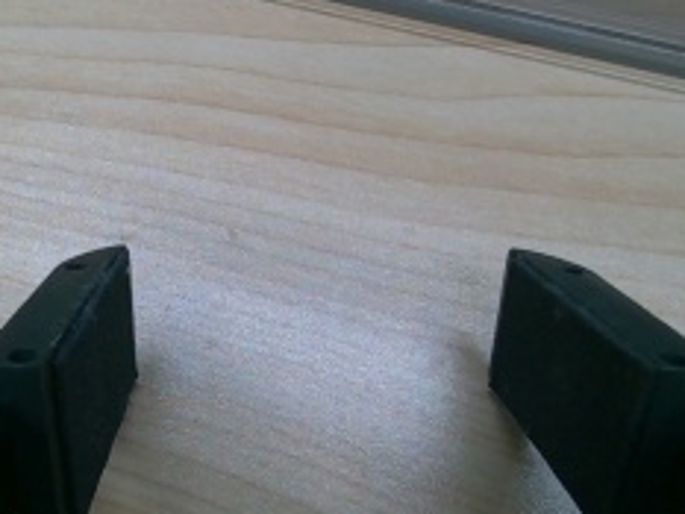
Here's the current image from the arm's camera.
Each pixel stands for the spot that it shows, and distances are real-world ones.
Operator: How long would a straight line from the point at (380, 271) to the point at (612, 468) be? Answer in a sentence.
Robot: The Euclidean distance from the point at (380, 271) to the point at (612, 468) measures 5.9 centimeters.
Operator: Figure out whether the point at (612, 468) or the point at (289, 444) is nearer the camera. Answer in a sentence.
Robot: Weighing the point at (289, 444) against the point at (612, 468) for camera distance, the nearer is the point at (612, 468).
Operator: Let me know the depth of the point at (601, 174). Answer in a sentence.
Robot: The point at (601, 174) is at a depth of 14.3 centimeters.
